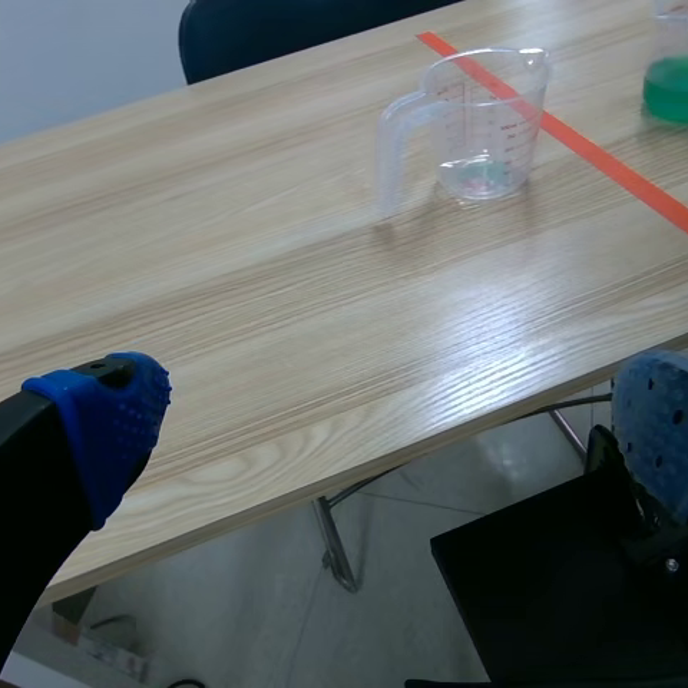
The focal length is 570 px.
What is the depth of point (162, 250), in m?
0.470
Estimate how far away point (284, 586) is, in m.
1.007
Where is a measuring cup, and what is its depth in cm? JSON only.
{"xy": [480, 156], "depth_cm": 41.2}
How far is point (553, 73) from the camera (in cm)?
56.6
